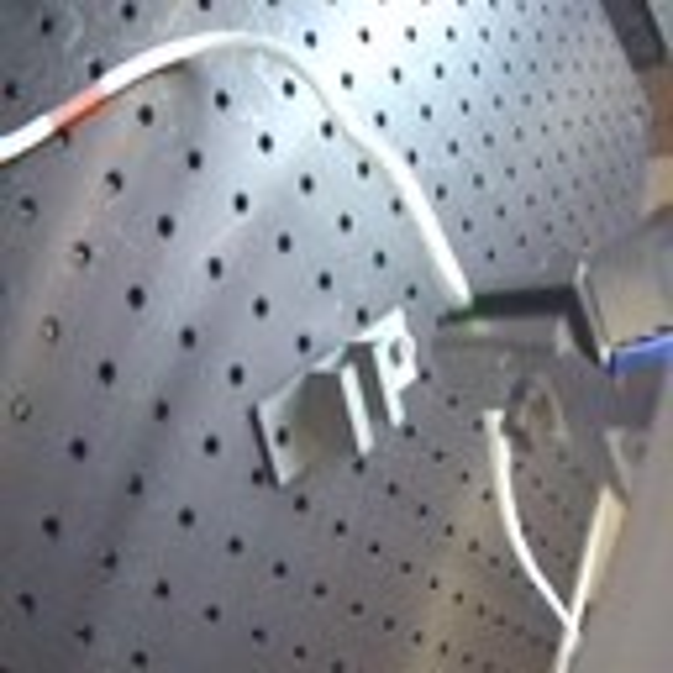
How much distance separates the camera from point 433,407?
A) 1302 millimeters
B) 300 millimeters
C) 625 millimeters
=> B
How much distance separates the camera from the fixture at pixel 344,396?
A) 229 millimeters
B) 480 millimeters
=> A
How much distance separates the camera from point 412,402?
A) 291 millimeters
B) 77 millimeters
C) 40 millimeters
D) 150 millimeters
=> A
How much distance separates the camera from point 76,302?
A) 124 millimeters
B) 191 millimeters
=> B
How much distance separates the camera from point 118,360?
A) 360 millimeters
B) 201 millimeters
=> B
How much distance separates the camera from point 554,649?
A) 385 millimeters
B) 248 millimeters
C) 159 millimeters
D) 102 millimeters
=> A
